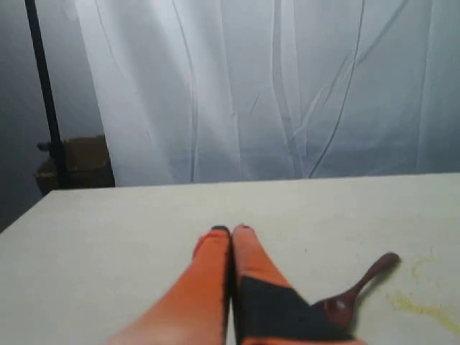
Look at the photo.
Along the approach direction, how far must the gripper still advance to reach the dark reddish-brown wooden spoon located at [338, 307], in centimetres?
19.5 cm

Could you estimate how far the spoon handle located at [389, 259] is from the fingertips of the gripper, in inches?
15.6 in

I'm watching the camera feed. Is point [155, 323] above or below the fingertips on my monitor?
Below

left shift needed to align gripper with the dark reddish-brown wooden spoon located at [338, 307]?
No

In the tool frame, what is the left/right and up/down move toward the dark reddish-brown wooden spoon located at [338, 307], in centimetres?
Right: 11.3 cm, down: 20.8 cm

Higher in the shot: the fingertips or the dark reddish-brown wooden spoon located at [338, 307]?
The fingertips

